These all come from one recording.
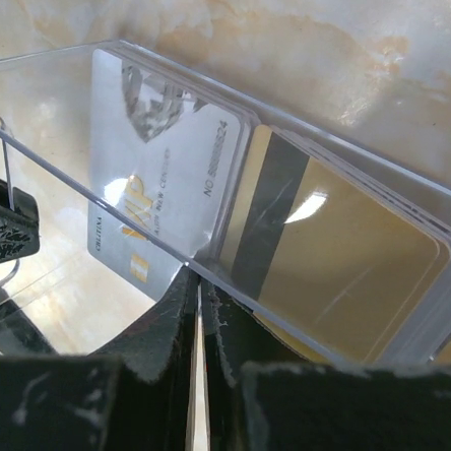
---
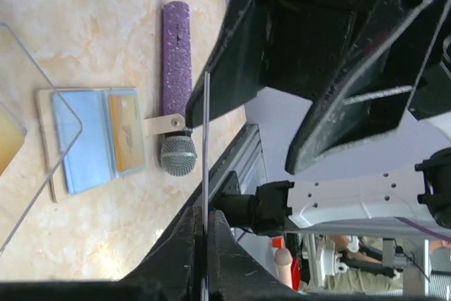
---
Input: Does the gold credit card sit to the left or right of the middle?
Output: left
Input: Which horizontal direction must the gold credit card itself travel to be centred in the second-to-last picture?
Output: left
